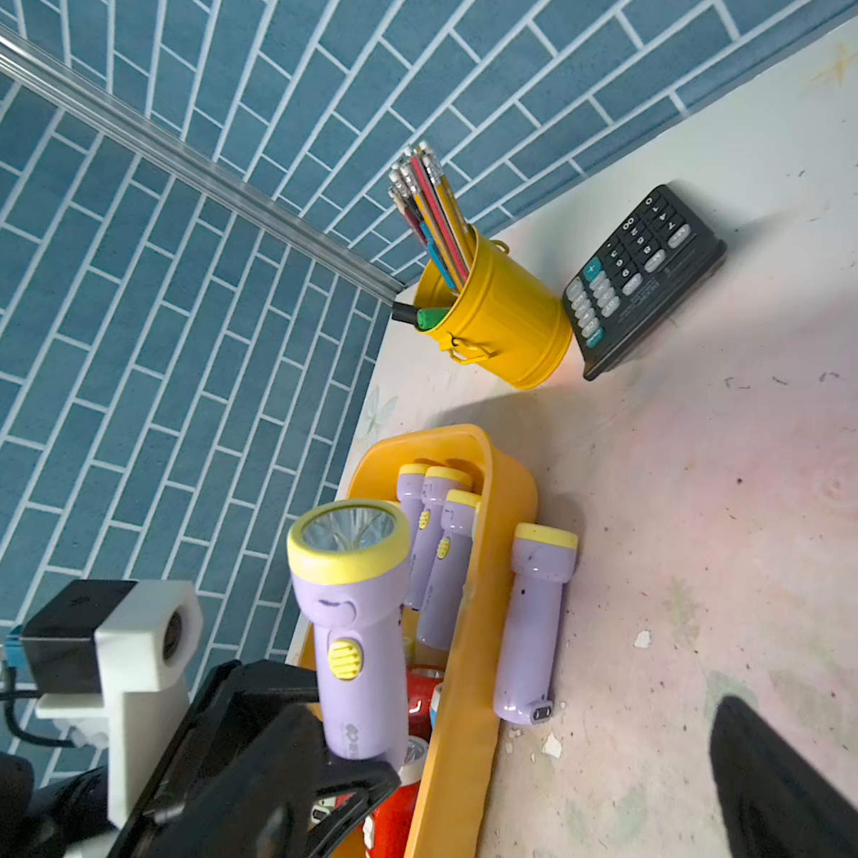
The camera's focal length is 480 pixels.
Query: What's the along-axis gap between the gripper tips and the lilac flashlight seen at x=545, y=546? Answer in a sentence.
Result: The gripper's remaining advance to be level with the lilac flashlight seen at x=545, y=546 is 20.3 centimetres.
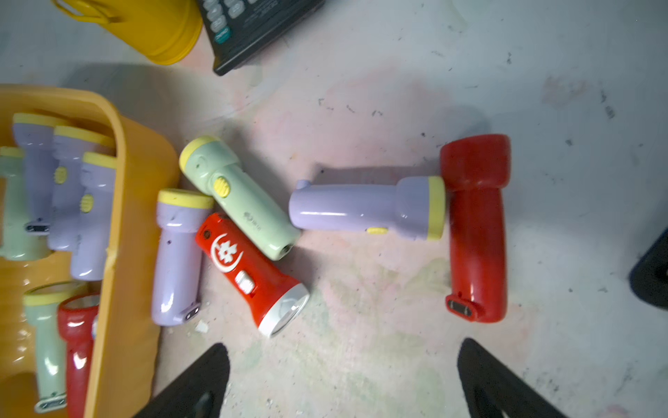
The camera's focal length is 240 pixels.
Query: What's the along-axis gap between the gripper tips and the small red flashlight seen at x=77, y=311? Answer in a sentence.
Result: The gripper's remaining advance to be level with the small red flashlight seen at x=77, y=311 is 10.1 centimetres.
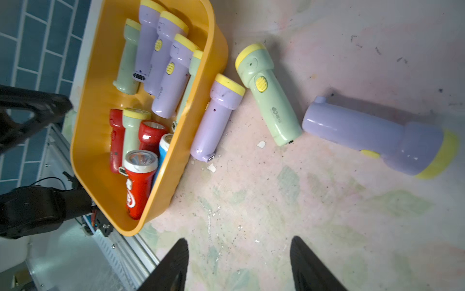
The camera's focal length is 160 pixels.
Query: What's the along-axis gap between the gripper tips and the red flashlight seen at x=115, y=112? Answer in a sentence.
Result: The gripper's remaining advance to be level with the red flashlight seen at x=115, y=112 is 24.3 centimetres.
